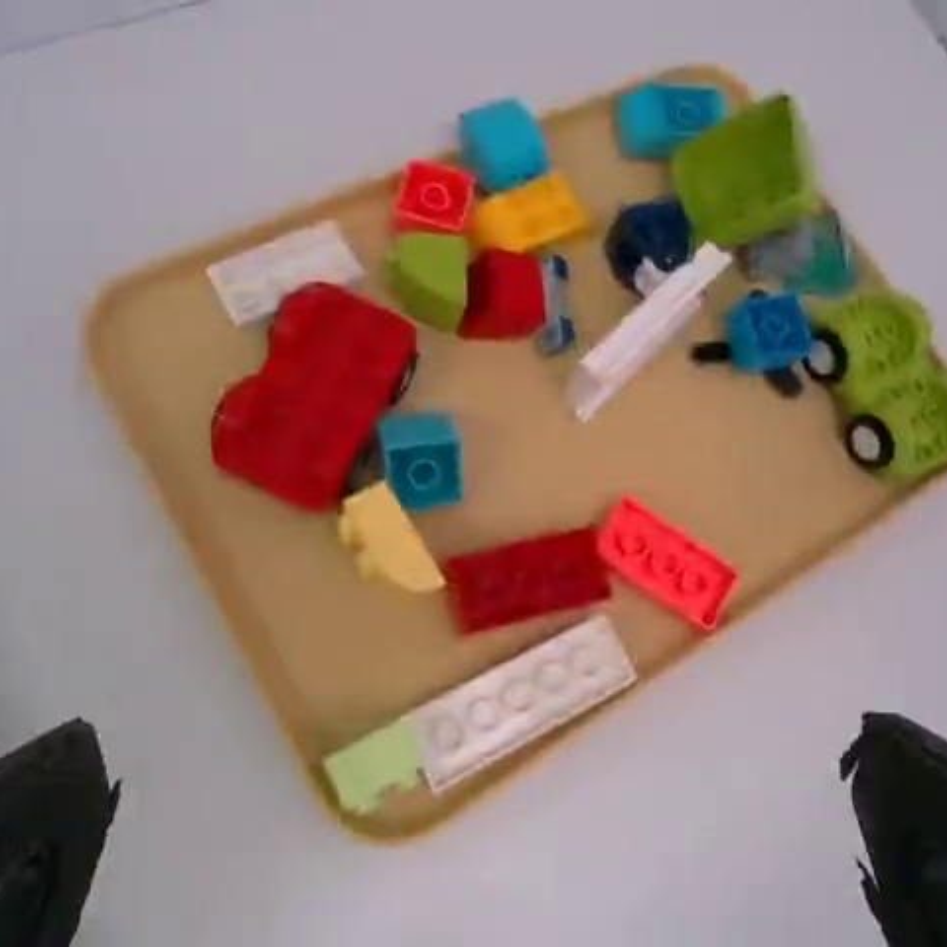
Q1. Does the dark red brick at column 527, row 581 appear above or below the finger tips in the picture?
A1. In the picture, the dark red brick at column 527, row 581 is above the finger tips.

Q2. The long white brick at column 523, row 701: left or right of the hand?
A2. I'd say right.

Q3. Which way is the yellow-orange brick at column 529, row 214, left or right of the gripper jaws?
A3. That's right.

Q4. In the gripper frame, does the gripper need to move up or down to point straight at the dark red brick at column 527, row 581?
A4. For pointing at the dark red brick at column 527, row 581, the required vertical shift in the gripper's frame is down.

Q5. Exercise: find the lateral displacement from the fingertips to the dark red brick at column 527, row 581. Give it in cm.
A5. Around 1.9 cm to the right.

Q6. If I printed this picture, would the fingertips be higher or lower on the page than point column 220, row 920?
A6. The fingertips are higher in the picture.

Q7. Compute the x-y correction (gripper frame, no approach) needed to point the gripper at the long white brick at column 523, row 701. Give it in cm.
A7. The gripper should go 1.7 cm to the right and 14.6 cm down.

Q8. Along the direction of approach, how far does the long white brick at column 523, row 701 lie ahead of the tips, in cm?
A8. Something like 17.2 cm.

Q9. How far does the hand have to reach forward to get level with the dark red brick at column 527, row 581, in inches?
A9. 7.7 in from the fingertips.

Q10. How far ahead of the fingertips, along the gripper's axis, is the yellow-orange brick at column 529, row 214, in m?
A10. About 0.320 m.

